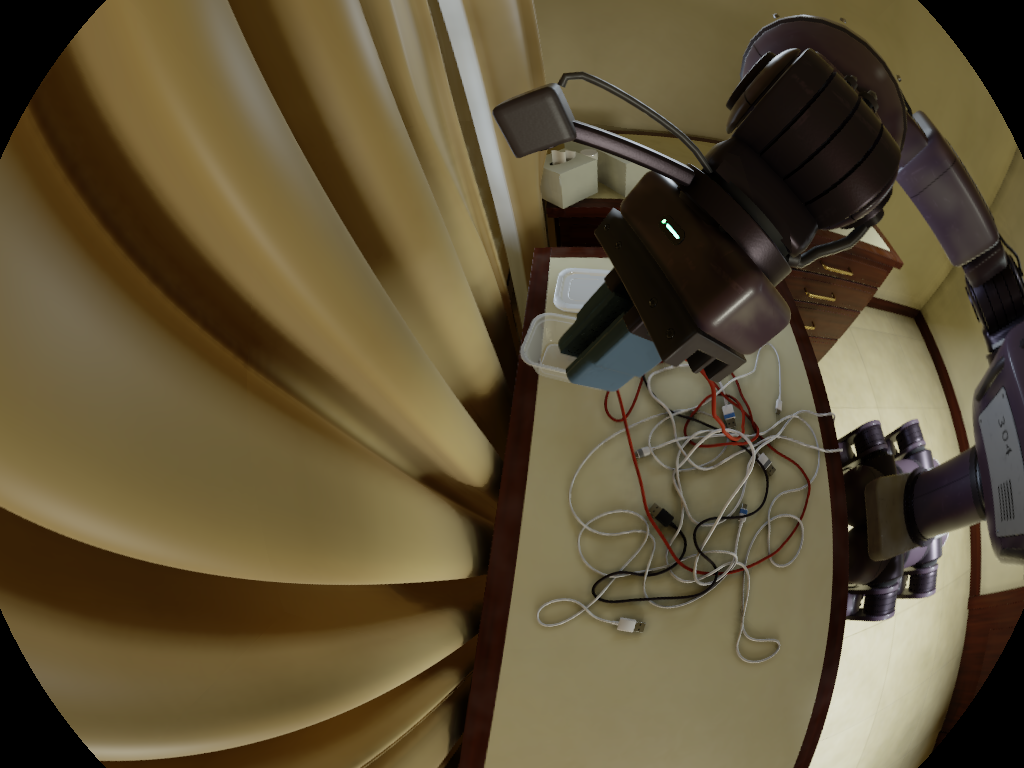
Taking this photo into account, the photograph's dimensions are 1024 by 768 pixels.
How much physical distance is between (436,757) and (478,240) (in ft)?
2.262

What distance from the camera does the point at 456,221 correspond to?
15.62 inches

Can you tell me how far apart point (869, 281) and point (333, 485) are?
1.296m

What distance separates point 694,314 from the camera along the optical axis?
114mm

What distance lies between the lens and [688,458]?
36.7 centimetres

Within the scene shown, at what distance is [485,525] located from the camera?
1.720 feet

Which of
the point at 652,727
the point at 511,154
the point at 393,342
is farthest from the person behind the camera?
the point at 511,154

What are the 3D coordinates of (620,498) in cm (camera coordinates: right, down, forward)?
(12.9, 13.7, 37.2)

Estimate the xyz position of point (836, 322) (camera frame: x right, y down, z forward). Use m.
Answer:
(1.093, -0.207, 0.746)

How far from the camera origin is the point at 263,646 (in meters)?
0.105

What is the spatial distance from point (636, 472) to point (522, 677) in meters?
0.280

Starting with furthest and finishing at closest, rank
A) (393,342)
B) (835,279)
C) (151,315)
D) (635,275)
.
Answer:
(835,279)
(393,342)
(635,275)
(151,315)

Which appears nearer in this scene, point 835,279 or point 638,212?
point 638,212

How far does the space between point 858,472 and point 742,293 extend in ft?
2.815

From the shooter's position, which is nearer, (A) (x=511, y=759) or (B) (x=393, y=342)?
(B) (x=393, y=342)

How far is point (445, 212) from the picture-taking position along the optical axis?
1.217 ft

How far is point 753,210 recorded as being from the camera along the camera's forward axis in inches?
3.75

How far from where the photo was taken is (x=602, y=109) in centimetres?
85.3

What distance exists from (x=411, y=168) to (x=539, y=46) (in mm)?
455

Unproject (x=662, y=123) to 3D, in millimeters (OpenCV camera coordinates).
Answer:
(57, -98, 92)

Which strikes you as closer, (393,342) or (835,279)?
(393,342)

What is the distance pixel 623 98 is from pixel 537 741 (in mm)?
544

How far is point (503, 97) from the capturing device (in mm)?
416
